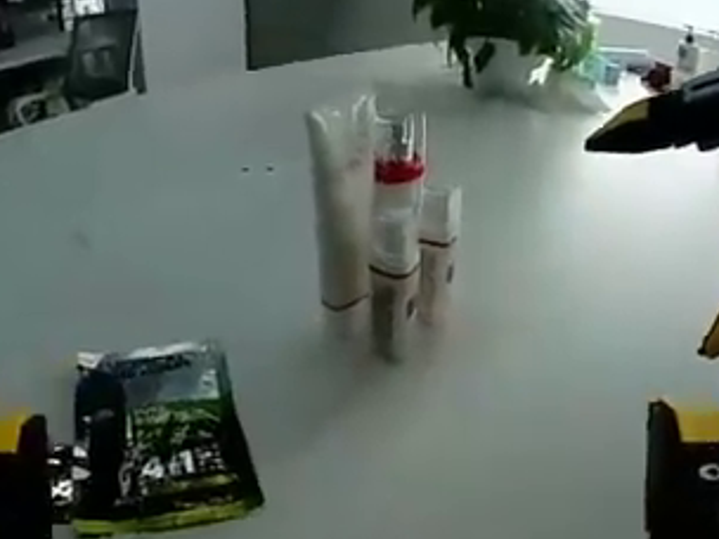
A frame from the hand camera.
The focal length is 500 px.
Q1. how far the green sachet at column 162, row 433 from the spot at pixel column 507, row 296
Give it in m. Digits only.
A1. 0.301

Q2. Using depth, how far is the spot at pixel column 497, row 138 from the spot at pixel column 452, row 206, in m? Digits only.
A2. 0.486

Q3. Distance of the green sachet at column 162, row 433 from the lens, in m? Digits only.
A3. 0.300

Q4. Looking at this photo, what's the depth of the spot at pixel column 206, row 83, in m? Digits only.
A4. 1.086

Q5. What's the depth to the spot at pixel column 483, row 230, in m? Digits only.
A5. 0.525

